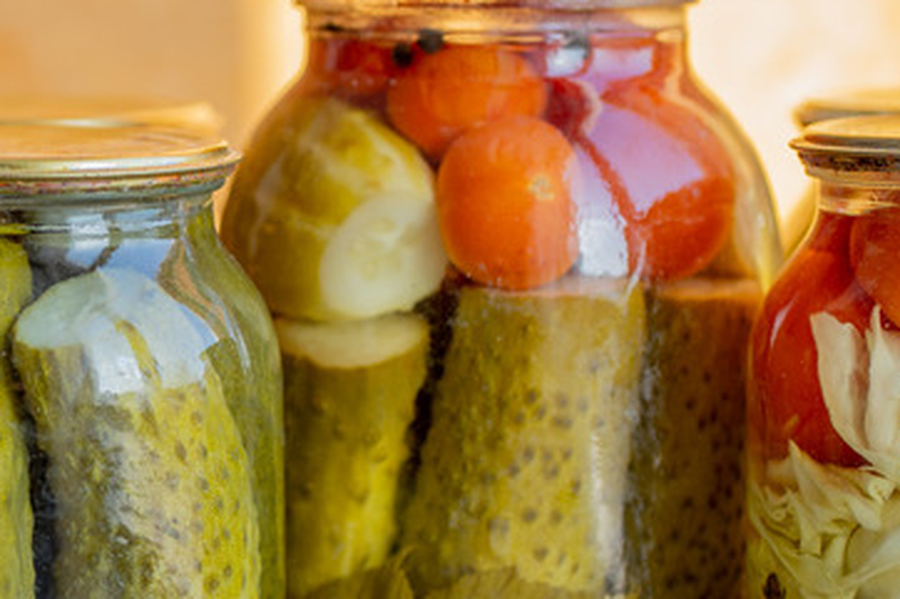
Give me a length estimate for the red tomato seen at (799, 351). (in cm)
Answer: 4.9 cm
